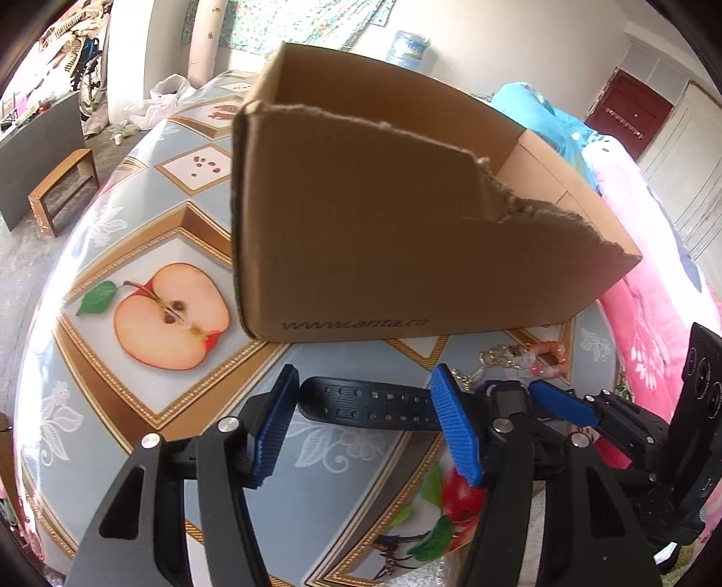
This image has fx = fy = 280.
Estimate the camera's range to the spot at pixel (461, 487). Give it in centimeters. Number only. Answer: 12.2
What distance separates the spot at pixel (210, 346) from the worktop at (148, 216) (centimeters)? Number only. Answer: 11.7
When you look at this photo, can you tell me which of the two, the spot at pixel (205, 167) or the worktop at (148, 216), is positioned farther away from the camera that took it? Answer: spot at pixel (205, 167)
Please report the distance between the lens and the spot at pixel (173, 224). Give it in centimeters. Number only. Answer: 15.9
